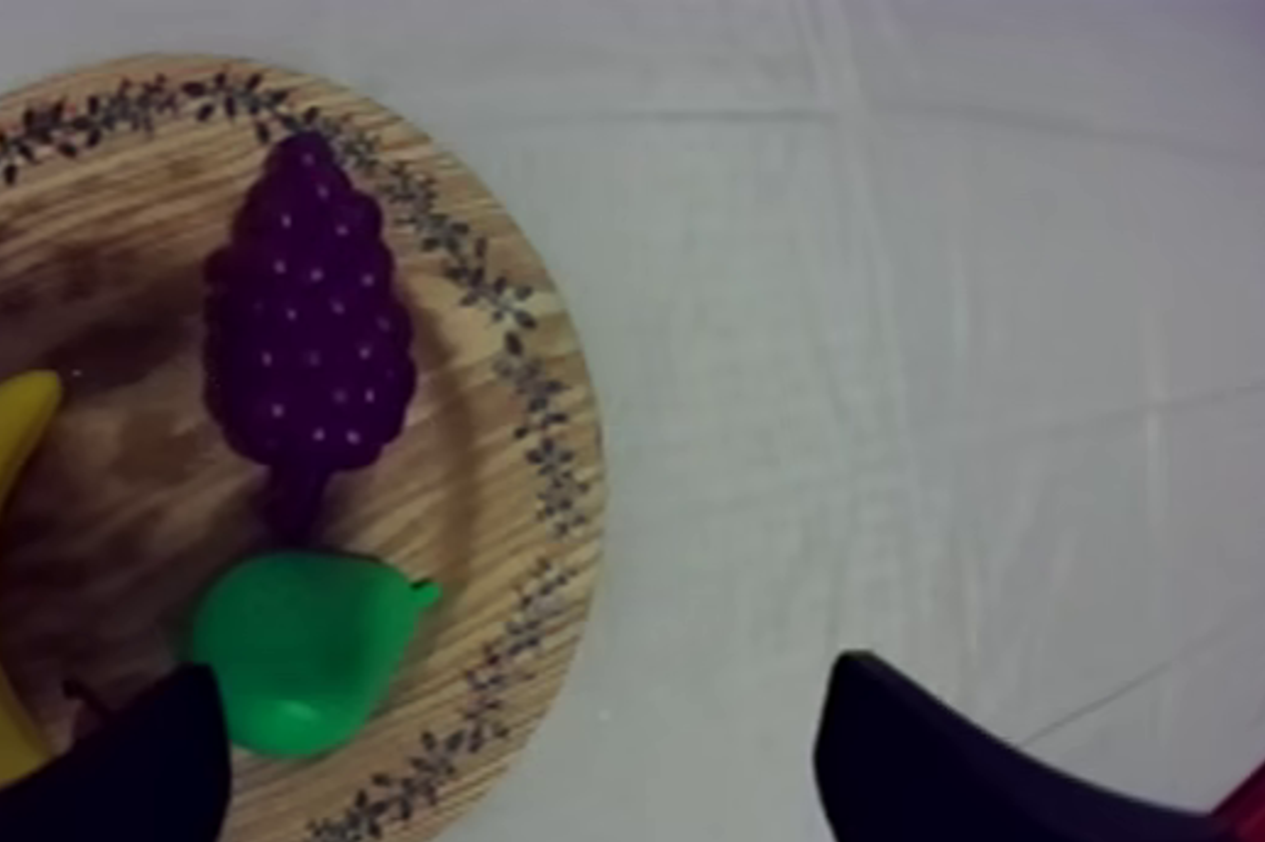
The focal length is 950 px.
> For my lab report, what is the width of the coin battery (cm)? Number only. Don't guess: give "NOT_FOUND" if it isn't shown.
NOT_FOUND
